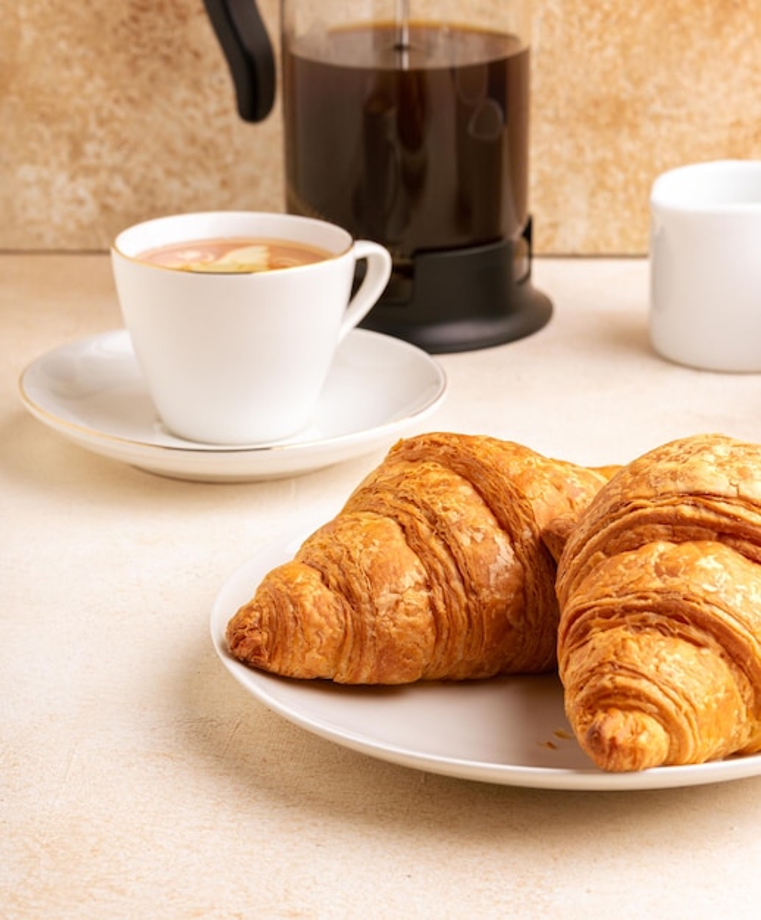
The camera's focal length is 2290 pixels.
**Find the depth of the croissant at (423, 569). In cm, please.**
65.3 cm

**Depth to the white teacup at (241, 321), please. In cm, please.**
79.6 cm

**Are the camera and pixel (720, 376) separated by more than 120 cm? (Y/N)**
N

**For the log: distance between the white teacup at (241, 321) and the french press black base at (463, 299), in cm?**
17.4 cm

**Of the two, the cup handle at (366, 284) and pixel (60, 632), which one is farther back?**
the cup handle at (366, 284)

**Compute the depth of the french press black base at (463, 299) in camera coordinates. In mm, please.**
948 mm

